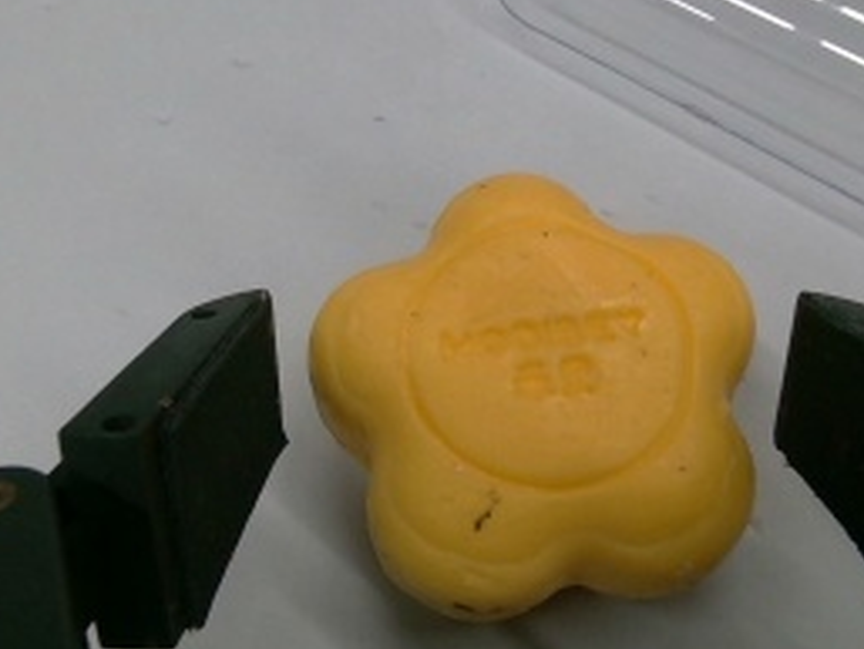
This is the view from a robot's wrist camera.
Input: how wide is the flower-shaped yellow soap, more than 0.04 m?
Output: Yes
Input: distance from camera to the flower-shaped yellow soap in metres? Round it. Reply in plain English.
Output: Approximately 0.09 m.
